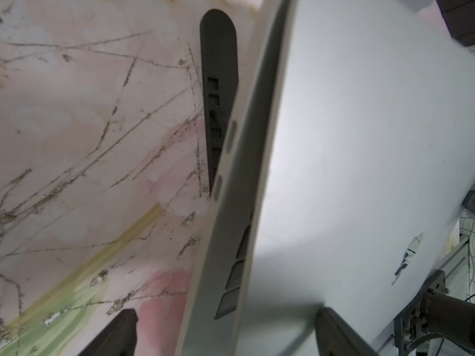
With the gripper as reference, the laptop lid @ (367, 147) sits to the right.
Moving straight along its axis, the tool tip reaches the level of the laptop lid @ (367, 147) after 0.5cm.
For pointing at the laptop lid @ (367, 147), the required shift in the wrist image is up.
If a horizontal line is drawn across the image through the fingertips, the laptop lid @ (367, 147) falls above it.
